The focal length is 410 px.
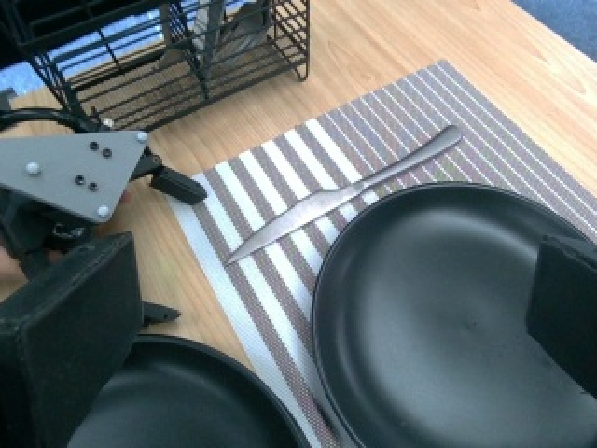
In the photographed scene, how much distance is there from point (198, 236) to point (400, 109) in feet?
0.708

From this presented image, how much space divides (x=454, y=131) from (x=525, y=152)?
0.063m

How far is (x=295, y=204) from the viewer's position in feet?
1.082

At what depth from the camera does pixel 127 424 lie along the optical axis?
24.8 cm

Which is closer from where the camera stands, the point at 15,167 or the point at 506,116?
the point at 15,167

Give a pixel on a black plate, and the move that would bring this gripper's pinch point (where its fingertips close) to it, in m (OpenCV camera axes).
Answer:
(443,308), offset (0.093, 0.051, 0.170)

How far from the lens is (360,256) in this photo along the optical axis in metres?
0.293

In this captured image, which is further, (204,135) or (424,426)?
(204,135)

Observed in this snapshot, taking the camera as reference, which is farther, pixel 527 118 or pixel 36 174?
pixel 527 118

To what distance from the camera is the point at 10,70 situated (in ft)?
4.332

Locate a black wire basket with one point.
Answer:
[172,56]

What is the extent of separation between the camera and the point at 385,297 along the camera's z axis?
28.6cm

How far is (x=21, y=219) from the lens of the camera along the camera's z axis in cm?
22.1

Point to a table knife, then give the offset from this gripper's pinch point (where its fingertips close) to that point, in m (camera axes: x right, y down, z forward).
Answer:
(349, 191), offset (0.034, -0.035, 0.221)

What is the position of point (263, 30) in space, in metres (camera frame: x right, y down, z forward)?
(-0.030, -0.165, 0.345)

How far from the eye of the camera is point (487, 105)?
1.235 ft

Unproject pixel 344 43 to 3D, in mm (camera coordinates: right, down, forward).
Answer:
(47, -186, 417)

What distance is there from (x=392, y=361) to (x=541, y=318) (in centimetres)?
19.8

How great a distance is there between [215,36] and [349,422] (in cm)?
29.9

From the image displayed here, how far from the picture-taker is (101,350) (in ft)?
0.232
